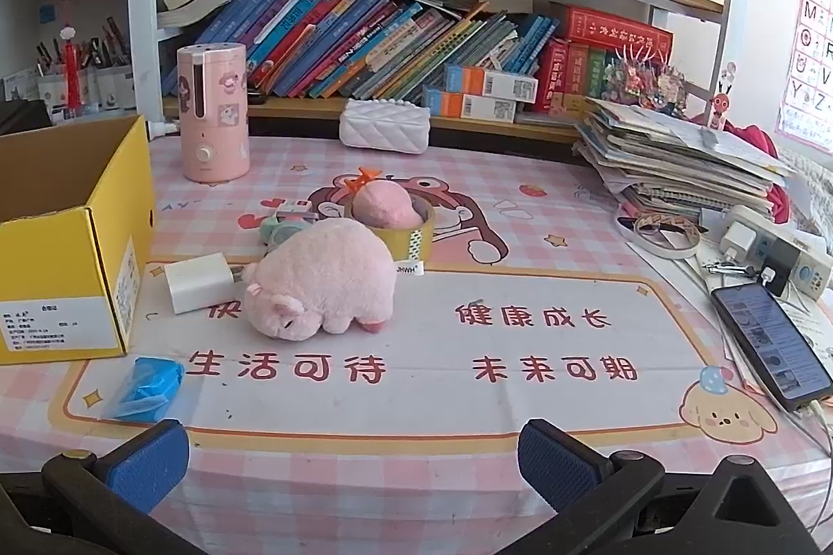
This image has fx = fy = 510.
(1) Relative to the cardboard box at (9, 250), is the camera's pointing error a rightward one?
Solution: yes
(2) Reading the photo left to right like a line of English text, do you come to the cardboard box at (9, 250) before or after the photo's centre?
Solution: before
